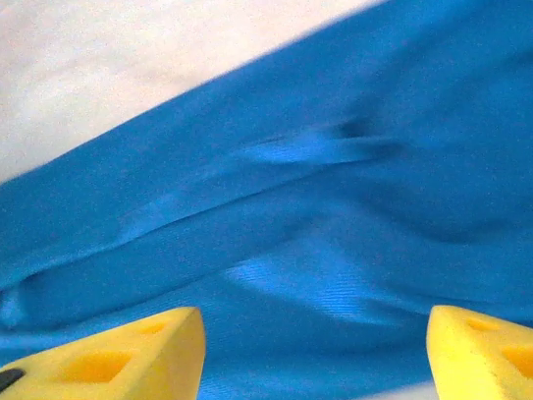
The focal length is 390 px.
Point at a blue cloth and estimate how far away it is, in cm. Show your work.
Position in the image: (423, 155)
Edge pixels: (285, 48), (377, 390)
Size in pixels = sqrt((377 - 285)^2 + (390 - 48)^2) = 354 px
True size ≈ 19.7 cm
Depth = focal length * true size / size in pixels = 390 * 19.7 / 354 = 21.7 cm
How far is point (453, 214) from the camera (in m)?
0.189
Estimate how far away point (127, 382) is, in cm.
6.0
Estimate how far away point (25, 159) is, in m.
0.307
